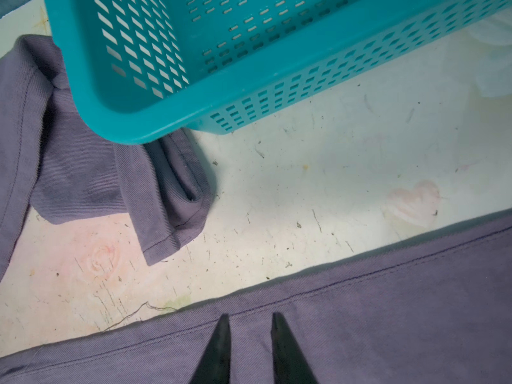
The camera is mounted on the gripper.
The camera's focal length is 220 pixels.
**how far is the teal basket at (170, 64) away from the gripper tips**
Distance is 7.0 inches.

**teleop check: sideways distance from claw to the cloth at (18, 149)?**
Roughly 9.5 inches left.

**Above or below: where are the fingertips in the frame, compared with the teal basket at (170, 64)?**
The fingertips appear below the teal basket at (170, 64) in the frame.

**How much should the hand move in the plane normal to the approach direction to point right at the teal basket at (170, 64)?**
The gripper should go 2.3 inches left and 3.9 inches up.

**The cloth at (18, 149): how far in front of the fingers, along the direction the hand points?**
Something like 6.6 inches.

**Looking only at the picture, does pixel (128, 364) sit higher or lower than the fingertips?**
Pixel (128, 364) is lower in the picture.

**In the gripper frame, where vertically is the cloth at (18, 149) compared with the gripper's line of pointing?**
Jog 1.1 inches up.

